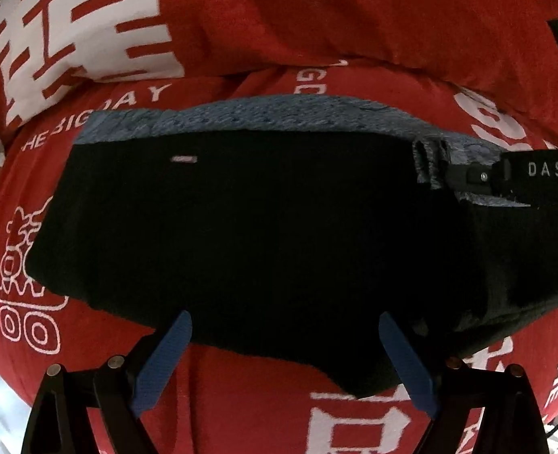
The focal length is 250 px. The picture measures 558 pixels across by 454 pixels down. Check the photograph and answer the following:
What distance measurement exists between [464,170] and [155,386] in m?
0.20

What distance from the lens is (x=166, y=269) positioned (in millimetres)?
165

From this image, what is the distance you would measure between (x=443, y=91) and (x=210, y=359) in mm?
389

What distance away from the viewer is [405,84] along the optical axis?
0.23m

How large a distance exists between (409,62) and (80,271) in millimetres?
406

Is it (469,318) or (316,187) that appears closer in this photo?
(469,318)

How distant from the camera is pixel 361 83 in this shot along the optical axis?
23.5cm

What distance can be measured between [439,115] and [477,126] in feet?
0.21

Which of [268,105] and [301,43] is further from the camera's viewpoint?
[301,43]

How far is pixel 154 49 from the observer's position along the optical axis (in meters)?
0.19

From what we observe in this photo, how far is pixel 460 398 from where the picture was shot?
0.151ft

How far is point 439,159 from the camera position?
6.18 inches

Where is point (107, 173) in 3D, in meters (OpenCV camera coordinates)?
(-0.158, -0.051, 0.187)

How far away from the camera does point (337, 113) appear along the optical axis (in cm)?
17.6

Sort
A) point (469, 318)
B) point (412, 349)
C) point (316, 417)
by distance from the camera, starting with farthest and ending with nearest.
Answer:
point (316, 417) → point (469, 318) → point (412, 349)

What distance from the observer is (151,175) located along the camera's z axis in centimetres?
19.0

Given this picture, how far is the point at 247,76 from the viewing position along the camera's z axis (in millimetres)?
260

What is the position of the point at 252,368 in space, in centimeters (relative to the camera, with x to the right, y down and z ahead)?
(-1.9, 10.1, 15.8)

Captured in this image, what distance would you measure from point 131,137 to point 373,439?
1.061ft

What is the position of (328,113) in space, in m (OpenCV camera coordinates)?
(0.038, -0.089, 0.177)

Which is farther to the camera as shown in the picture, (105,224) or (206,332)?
(105,224)

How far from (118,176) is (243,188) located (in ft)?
0.39

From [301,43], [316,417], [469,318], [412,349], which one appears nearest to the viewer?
[412,349]
